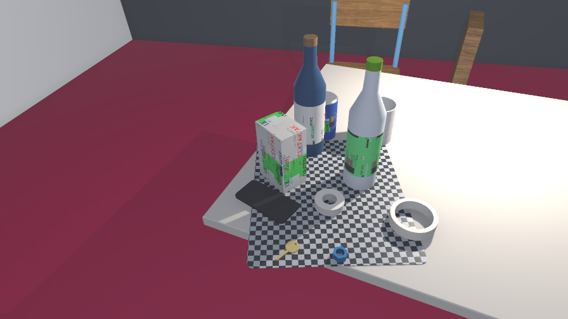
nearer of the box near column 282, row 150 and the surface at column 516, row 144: box near column 282, row 150
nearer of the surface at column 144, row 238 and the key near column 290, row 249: key near column 290, row 249
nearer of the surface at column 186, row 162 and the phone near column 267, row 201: phone near column 267, row 201
